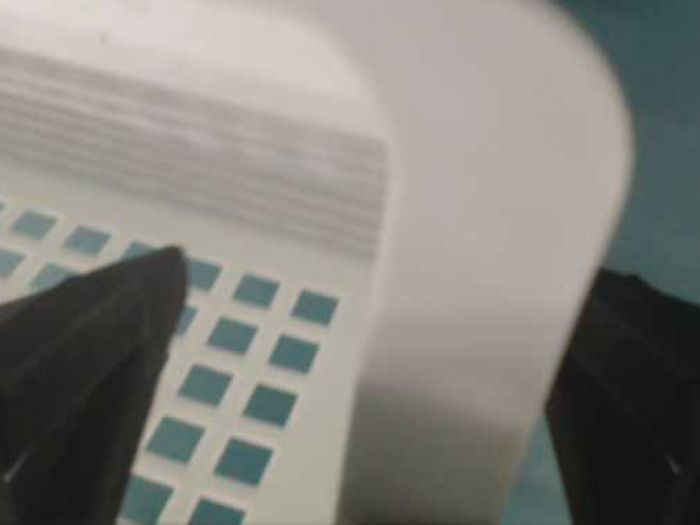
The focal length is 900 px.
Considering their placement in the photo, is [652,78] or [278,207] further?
[278,207]

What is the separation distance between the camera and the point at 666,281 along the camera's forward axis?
0.209 metres

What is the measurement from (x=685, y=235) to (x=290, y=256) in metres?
0.094

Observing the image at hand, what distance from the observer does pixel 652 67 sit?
179 mm

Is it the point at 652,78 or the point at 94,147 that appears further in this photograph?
the point at 94,147

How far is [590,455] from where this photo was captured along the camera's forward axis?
13.0cm

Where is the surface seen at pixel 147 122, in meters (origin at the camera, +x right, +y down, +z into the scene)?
(-0.050, -0.035, 0.221)

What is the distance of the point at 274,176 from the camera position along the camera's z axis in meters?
0.220

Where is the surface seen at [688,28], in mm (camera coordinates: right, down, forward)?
(64, -45, 173)

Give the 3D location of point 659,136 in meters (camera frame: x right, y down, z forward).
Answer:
(0.064, -0.026, 0.188)

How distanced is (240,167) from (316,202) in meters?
0.021

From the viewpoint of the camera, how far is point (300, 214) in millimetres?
226

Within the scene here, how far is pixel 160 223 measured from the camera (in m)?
0.234

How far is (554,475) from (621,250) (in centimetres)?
8.4

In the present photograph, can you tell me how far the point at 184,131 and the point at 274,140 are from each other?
24 millimetres

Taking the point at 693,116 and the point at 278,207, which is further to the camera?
the point at 278,207

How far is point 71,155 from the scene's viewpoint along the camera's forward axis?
0.773 ft

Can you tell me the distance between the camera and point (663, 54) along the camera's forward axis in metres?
0.177

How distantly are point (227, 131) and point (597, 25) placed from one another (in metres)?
0.089

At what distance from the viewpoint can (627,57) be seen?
179 mm
